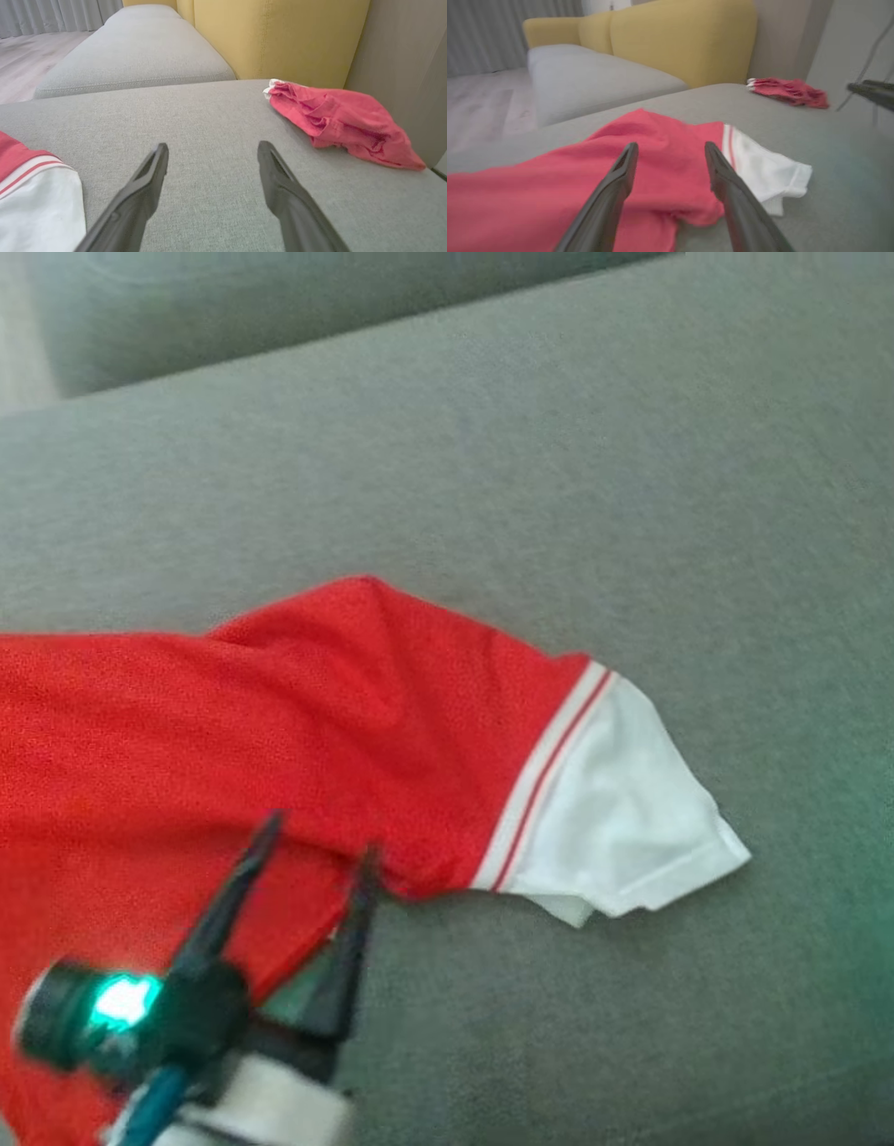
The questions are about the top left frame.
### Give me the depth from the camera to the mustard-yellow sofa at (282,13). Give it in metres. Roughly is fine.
Approximately 0.55 metres.

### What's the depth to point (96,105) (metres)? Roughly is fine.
0.35 metres, roughly.

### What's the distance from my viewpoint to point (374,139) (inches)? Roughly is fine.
About 11 inches from the camera.

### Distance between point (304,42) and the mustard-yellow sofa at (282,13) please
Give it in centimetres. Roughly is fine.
Roughly 10 centimetres.

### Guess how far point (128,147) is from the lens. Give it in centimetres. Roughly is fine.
Roughly 26 centimetres from the viewpoint.

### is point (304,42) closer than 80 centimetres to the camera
yes

